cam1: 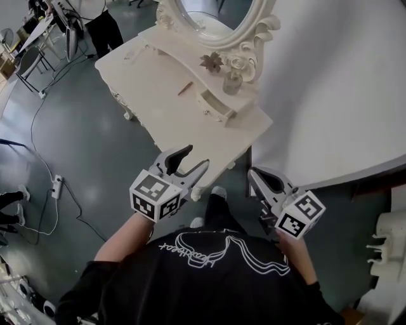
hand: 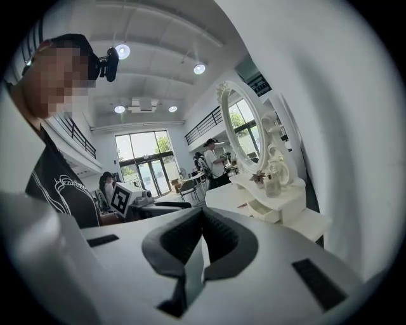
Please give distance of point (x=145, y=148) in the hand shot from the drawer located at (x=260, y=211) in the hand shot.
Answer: 6.09 m
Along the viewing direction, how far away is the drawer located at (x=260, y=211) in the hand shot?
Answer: 0.32 m
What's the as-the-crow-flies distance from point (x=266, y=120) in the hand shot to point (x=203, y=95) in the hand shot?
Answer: 5.61 m
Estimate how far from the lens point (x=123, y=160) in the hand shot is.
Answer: 4.27 m
